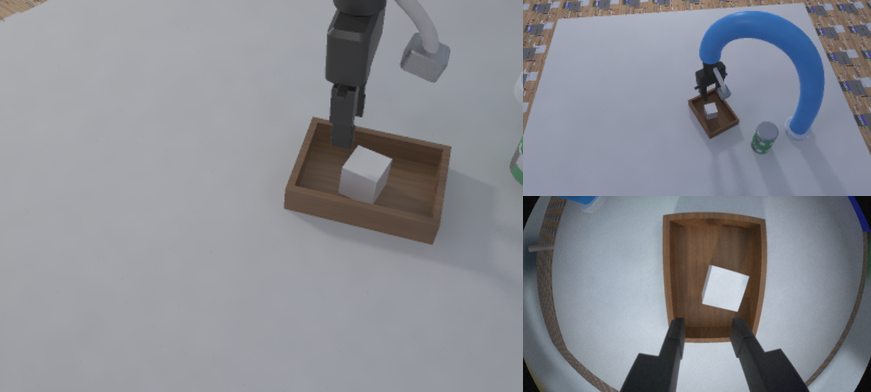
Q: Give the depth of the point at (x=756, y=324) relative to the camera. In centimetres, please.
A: ~14 cm
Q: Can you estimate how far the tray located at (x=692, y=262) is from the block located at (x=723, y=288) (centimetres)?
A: ~6 cm
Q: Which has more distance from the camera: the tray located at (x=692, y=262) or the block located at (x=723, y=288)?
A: the tray
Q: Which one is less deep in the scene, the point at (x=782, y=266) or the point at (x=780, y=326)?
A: the point at (x=782, y=266)
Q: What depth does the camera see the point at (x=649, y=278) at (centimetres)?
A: ~16 cm
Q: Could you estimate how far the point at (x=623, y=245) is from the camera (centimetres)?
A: ~14 cm
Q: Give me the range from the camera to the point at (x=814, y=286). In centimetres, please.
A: ~15 cm
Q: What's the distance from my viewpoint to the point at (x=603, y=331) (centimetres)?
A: ~19 cm
